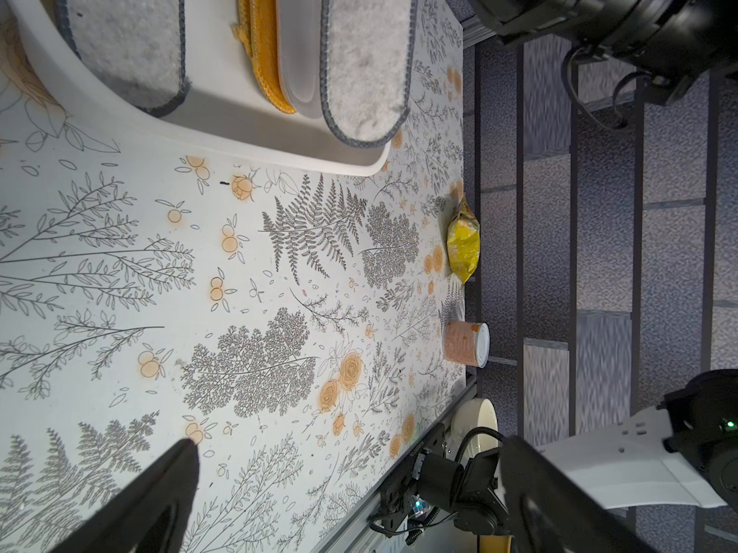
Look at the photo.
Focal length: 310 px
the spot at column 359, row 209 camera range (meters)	0.37
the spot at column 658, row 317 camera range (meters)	0.57
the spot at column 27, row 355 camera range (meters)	0.14
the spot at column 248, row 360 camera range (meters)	0.25
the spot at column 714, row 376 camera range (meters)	0.31
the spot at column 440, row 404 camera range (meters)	0.58
